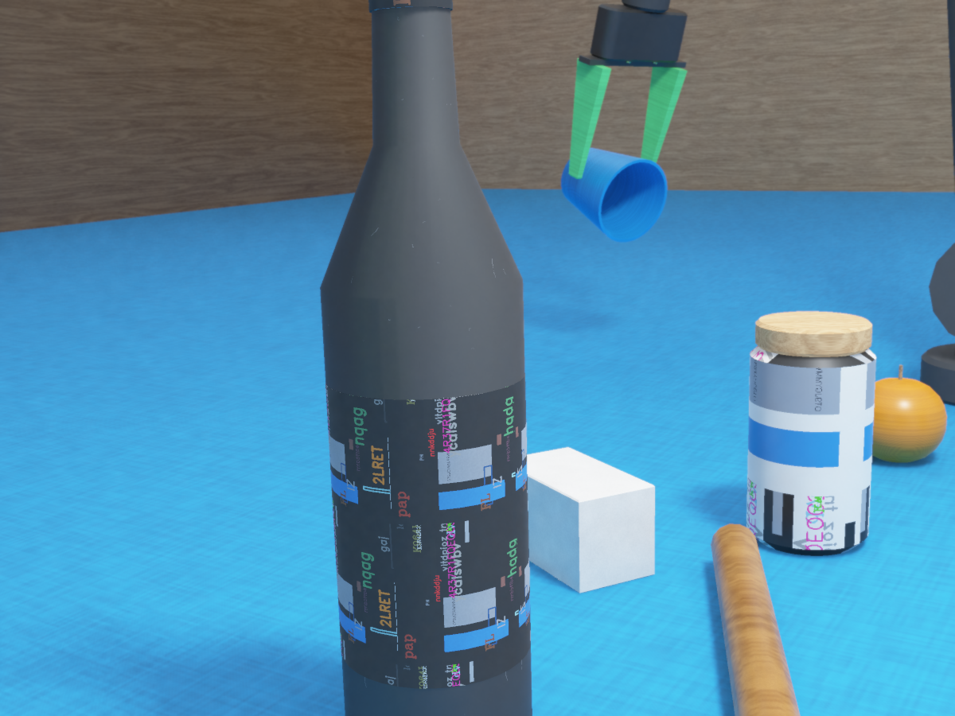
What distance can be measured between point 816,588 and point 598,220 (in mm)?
592

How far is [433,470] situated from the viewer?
0.402 meters

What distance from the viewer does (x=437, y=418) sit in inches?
15.67

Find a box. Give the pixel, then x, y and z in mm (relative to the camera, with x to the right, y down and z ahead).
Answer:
[589,520], at (58, 85, 589)

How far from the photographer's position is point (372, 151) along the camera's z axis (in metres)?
0.410

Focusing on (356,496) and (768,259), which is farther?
(768,259)

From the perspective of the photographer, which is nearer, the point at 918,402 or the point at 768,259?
the point at 918,402

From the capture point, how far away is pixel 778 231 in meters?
2.346

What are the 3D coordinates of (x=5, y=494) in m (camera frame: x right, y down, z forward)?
(-0.328, 0.095, 0.788)

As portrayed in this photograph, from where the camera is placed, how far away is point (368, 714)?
43.2 cm

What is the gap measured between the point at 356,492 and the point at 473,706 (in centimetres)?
9.2

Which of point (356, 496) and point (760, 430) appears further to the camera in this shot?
point (760, 430)

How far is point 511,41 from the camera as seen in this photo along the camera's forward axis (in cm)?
393.7

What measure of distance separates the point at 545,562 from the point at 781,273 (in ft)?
4.029

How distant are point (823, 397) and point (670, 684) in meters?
0.195

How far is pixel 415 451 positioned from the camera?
15.76 inches

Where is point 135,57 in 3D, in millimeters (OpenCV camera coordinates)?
(-968, -851, 3210)

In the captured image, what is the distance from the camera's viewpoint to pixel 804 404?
614mm
